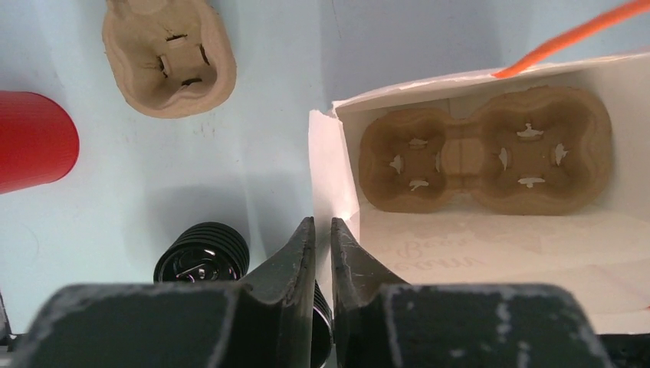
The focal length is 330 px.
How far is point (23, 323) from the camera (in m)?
0.428
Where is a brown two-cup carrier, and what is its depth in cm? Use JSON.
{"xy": [484, 149], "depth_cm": 29.3}
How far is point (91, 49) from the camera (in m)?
0.362
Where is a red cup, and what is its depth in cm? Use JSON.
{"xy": [31, 138], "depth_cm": 32.1}
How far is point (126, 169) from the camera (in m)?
0.389
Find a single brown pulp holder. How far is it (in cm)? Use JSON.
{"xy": [169, 57], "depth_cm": 33.6}
